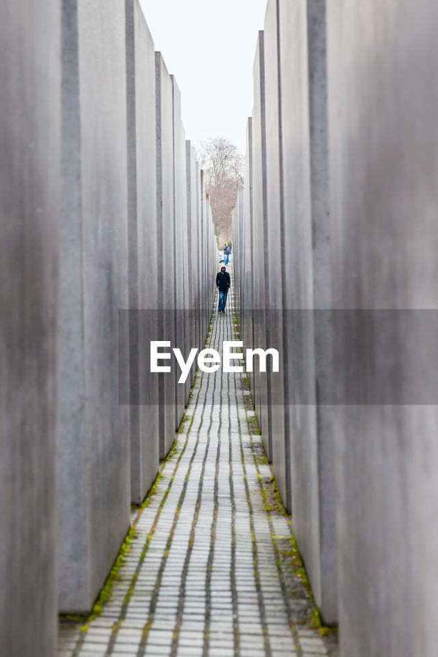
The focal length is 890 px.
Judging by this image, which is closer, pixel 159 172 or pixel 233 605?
pixel 233 605

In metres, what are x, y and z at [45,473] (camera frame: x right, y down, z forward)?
(-0.85, 0.71, 4.33)

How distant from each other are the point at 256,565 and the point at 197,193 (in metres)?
18.6

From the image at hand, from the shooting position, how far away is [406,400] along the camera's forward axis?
9.45ft

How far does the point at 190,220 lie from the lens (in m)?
20.2

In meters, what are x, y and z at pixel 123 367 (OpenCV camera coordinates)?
(-0.82, 0.33, 7.62)

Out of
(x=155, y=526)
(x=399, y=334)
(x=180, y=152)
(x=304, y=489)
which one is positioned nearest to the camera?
(x=399, y=334)

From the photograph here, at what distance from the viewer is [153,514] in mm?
8486

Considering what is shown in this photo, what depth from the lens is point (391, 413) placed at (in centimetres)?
313

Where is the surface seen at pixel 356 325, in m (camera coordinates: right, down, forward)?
(0.59, -0.01, 3.80)

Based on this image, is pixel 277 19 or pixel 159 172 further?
pixel 159 172

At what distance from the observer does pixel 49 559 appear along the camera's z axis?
4445mm

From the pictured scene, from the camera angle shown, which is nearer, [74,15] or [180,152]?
[74,15]

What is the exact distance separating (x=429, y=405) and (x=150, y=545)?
5.20 metres

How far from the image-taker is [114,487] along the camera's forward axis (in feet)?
22.4

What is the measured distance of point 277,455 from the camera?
9.63 m

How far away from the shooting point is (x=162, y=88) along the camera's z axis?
11987mm

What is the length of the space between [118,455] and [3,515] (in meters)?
3.64

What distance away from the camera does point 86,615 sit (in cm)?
566

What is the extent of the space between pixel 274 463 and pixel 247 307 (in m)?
11.0

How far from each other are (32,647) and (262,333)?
988 centimetres

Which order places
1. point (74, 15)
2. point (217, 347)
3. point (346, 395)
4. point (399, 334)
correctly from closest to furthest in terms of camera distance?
point (399, 334), point (346, 395), point (74, 15), point (217, 347)

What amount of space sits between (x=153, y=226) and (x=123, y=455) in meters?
3.94
